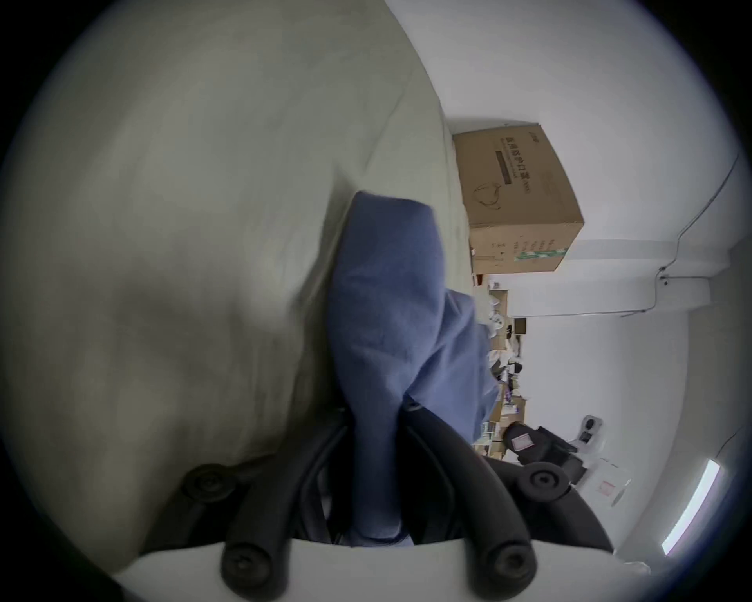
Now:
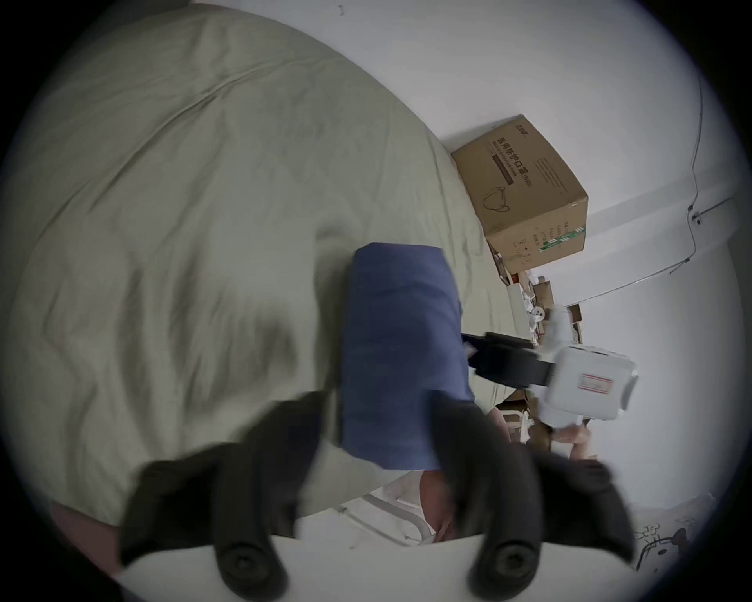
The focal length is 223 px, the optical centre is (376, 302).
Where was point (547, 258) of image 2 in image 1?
[517, 268]
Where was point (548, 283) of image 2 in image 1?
[505, 292]
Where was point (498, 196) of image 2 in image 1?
[491, 191]
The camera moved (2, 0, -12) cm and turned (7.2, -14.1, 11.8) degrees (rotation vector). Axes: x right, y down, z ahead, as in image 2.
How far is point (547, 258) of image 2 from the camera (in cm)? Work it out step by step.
Same point in image 1: (517, 268)
Lens distortion: too large to triangulate
Depth by eye ≈ 96.8 cm
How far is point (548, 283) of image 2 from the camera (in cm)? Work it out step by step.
Same point in image 1: (505, 292)
Lens distortion: too large to triangulate
Depth by eye ≈ 147.9 cm
